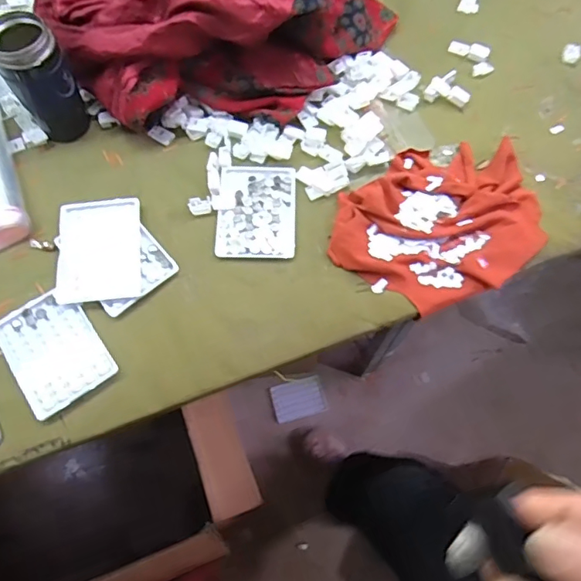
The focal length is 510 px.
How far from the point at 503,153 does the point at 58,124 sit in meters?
0.576

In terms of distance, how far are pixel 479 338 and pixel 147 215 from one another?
3.385 ft

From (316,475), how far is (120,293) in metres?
0.767

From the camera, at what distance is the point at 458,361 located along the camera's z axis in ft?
4.475

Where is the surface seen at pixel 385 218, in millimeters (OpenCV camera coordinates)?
(115, -88, 617)

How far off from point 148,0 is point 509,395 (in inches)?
47.61

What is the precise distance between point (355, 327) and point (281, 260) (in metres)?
0.120

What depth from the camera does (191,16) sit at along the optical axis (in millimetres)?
579

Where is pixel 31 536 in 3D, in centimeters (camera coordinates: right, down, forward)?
(-47.4, 45.0, 93.1)

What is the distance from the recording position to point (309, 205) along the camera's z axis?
2.114 ft

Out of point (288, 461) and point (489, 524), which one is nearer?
point (489, 524)

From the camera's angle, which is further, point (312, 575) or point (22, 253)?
point (312, 575)

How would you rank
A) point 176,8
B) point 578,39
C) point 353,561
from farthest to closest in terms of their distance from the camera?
point 353,561
point 578,39
point 176,8

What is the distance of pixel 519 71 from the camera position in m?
0.745

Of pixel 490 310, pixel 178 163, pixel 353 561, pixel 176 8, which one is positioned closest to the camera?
pixel 176 8

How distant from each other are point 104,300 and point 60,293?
0.177 ft

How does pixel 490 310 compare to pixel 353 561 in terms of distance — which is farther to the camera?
pixel 490 310

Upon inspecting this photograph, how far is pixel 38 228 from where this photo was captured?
621 mm

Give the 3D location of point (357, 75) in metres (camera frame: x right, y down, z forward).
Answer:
(0.095, -0.305, 0.721)

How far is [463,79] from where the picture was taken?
2.429ft

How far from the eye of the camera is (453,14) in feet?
2.618

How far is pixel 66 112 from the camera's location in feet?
2.120

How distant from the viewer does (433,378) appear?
135.9 cm
